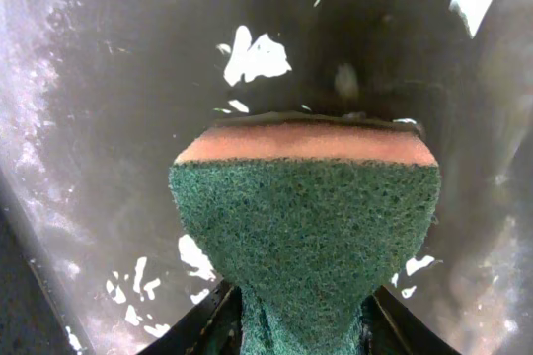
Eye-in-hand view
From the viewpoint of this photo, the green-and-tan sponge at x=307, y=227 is 0.067 metres away.
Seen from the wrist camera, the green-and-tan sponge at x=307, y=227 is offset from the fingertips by 0.002 metres right.
